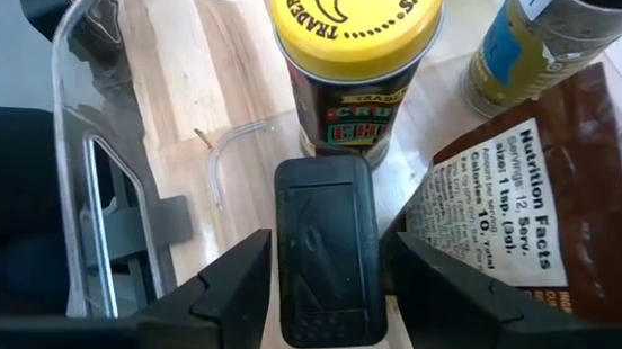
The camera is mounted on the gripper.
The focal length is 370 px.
The yellow-lidded jar at (357, 47) is at a depth of 0.095 meters.
The point at (168, 168) appears at a camera distance of 0.210 meters.
The brown packet at (507, 223) sits 0.094 meters from the camera.
Measured from the camera, the point at (242, 6) is 0.241 meters away.
